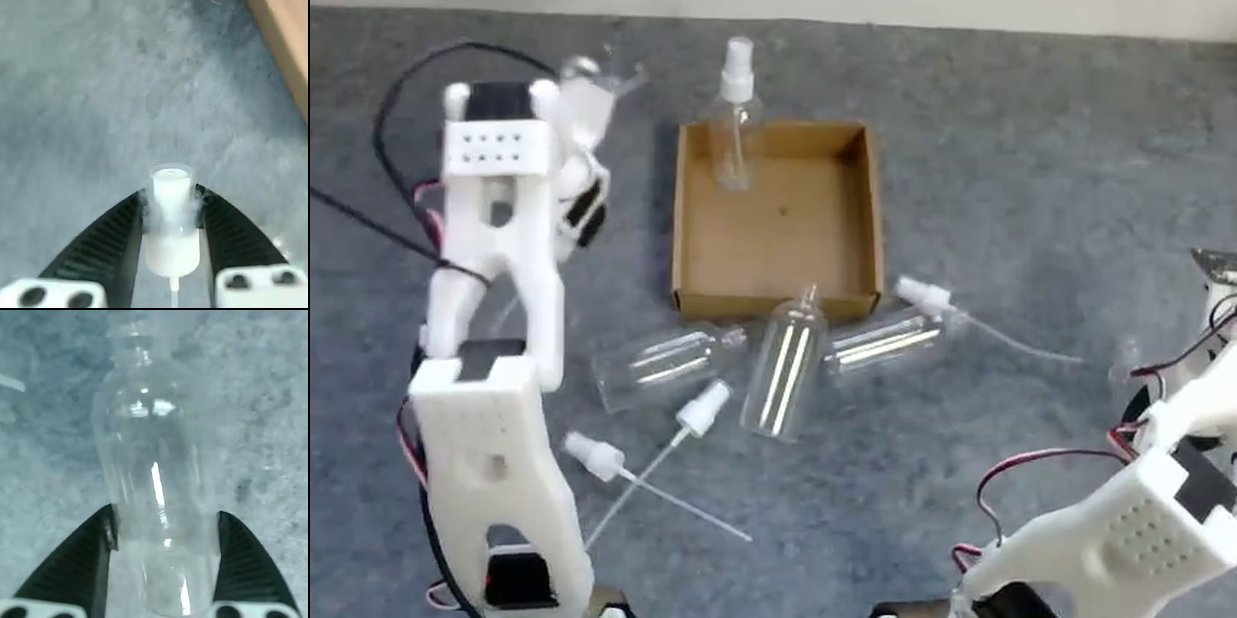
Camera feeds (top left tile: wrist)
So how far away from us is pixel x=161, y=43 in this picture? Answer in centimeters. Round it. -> about 16 cm
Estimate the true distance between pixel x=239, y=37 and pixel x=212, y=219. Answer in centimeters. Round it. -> about 10 cm
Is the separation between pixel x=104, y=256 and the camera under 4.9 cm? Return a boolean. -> false
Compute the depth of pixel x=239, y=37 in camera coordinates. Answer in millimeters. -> about 149 mm
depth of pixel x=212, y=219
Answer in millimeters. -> about 108 mm
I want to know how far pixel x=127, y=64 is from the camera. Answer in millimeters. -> about 163 mm
